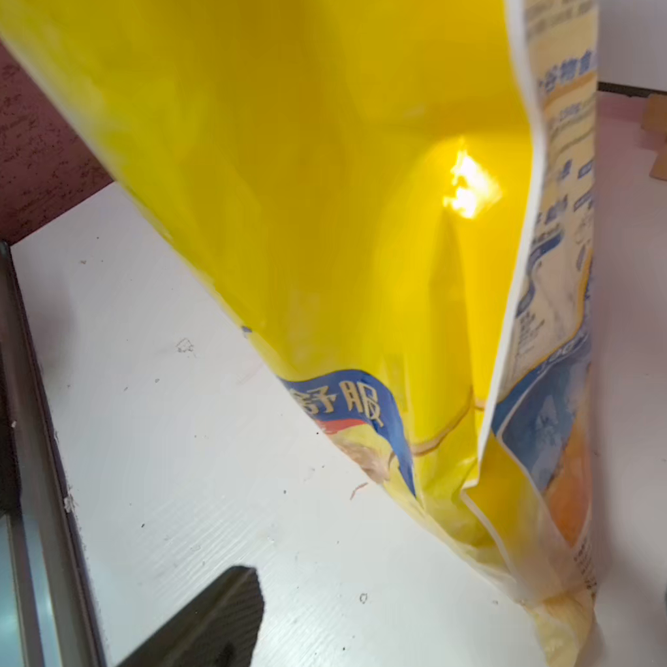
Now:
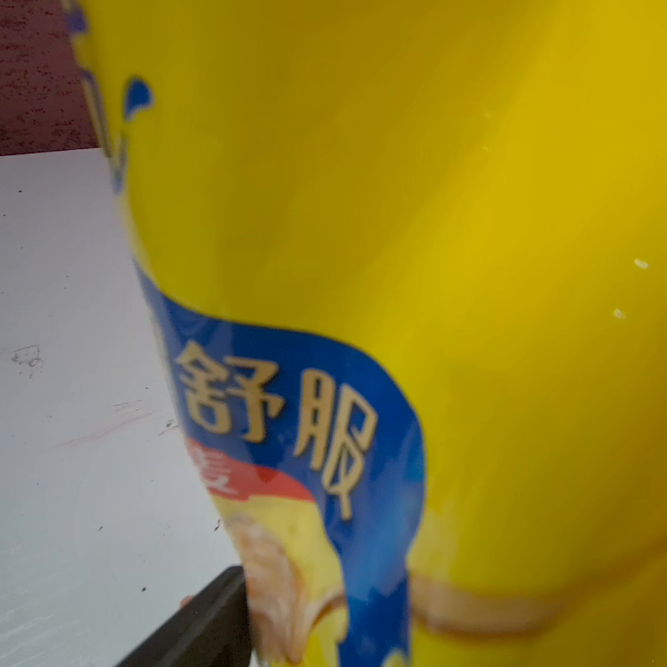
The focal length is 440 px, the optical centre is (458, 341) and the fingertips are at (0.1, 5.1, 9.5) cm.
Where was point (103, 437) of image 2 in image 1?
[256, 375]
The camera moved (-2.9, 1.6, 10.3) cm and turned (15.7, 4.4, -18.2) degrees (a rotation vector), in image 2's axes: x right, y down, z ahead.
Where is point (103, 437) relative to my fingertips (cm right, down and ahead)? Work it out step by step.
Same point in image 1: (256, 375)
Lens distortion: small
Corrected for the turn = (256, 375) rotated by (-15.7, -4.4, 18.2) degrees = (184, 426)
Parallax in x = 184 − 103 = 81 px
Pixels from centre = 184 − 458 = -274 px
Depth = (focal length × move right − pixels from centre × move ahead) / parallax = (440 × (-2.9) − (-274) × 10.3) / 81 = (-1276 − (-2822.2)) / 81 = 1546.2 / 81 = 19.1 cm
Right of the camera ≈ -15.5 cm
Down from the camera ≈ 3.9 cm
From the fingertips = (right, down, depth) − fingertips = (-15.5, 3.9, 19.1) − (0.1, 5.1, 9.5) = (-15.6, -1.2, 9.6) cm
Between the fingers? no
